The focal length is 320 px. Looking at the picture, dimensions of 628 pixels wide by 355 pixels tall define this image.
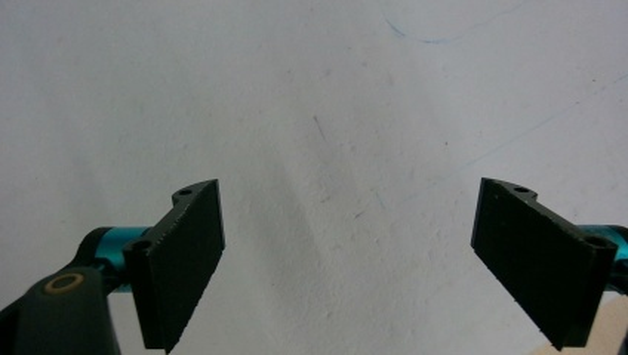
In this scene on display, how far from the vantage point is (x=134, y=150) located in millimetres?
166

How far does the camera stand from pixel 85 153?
0.162 meters

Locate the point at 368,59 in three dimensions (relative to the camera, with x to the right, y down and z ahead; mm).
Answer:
(31, -68, 185)

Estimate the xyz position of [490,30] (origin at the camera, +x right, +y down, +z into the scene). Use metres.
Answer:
(0.109, -0.091, 0.197)

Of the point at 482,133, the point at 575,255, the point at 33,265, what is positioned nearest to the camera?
the point at 575,255

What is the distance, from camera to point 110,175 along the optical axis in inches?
6.46

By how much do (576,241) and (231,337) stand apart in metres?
0.162

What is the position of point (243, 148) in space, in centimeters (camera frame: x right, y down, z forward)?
(-3.8, -1.5, 17.4)

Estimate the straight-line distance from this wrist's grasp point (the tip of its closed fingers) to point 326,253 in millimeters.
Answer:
77

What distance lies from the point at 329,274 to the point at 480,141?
0.397 feet

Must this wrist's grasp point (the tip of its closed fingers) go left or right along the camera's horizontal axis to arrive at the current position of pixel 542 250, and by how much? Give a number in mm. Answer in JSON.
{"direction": "right", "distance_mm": 45}

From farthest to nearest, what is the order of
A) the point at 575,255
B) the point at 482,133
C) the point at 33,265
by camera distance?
the point at 482,133, the point at 33,265, the point at 575,255

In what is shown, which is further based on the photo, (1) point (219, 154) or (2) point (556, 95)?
(2) point (556, 95)

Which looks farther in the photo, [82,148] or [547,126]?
[547,126]

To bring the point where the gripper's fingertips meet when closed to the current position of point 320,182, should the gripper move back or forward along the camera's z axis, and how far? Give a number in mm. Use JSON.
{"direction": "forward", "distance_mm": 68}

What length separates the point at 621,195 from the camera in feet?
0.688

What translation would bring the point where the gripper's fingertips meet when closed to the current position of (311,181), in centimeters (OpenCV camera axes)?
(-1.0, -0.4, 6.7)

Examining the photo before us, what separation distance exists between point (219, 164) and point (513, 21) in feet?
0.652

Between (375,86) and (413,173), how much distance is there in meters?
0.056

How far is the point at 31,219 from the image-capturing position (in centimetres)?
15.8

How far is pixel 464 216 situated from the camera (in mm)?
193

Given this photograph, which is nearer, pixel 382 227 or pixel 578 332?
pixel 578 332

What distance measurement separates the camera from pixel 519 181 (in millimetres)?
199

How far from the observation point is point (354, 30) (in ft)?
0.604

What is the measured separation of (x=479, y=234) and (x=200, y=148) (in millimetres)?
136

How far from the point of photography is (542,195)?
20.1 cm

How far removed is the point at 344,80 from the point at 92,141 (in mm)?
137
